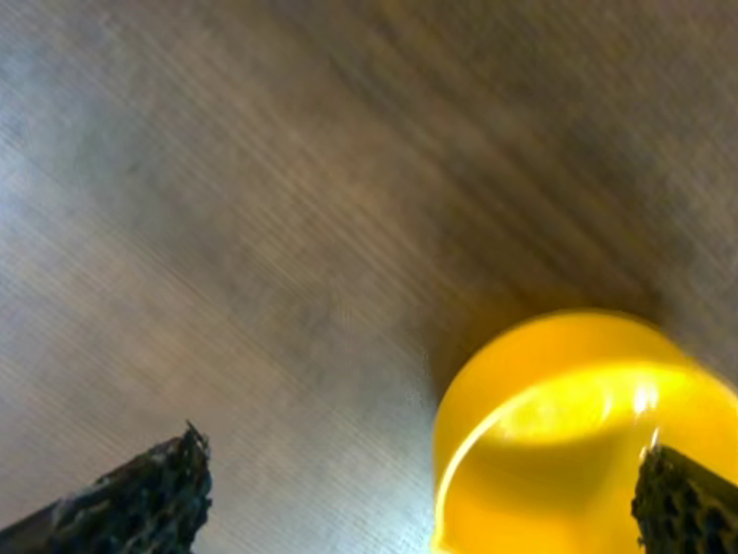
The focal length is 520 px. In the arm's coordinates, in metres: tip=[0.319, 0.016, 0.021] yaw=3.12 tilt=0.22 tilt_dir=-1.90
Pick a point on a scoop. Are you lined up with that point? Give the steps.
Scoop: at (552, 451)
Going straight down, the gripper lands at: (424, 447)
Error right in the image ≈ 0.034 m
Error up in the image ≈ -0.016 m
Image right, in the arm's axes = (cos(yaw), sin(yaw)) = (cos(3.12), sin(3.12)) = (-1.000, 0.022)
Image up, in the arm's axes = (-sin(yaw), cos(yaw)) = (-0.022, -1.000)
Move = error right × image right + error up × image up = 0.034 × (-1.000, 0.022) + (-0.016) × (-0.022, -1.000) = (-0.034, 0.017) m
Goal = tip + move = (0.319, 0.016) + (-0.034, 0.017) = (0.285, 0.033) m
Length of the move = √((-0.034)² + 0.017²) = 0.038 m
Lined up (within 0.02 m)? 0.038 ≥ 0.02, so no
